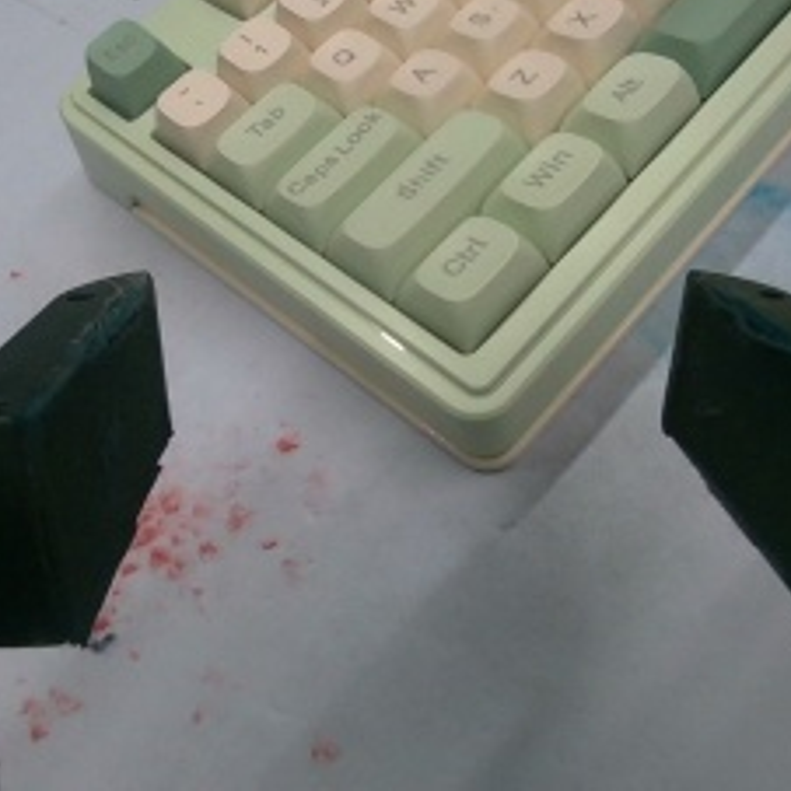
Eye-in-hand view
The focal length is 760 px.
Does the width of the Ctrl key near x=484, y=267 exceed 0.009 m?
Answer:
Yes.
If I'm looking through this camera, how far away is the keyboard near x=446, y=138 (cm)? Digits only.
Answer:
14.6
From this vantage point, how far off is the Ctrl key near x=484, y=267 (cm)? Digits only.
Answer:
13.1
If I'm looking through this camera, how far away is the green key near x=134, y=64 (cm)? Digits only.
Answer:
17.3
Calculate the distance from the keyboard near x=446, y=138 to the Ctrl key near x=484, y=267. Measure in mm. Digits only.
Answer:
32
